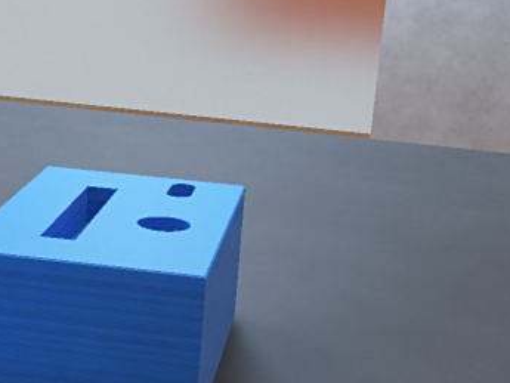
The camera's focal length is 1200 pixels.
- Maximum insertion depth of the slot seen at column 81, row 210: 12 mm
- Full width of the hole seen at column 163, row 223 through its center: 16 mm
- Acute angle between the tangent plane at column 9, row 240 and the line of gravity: 90 degrees
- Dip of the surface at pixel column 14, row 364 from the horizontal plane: 90 degrees
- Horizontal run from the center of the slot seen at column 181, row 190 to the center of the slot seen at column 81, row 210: 42 mm
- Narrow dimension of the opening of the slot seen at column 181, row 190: 8 mm
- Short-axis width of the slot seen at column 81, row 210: 10 mm
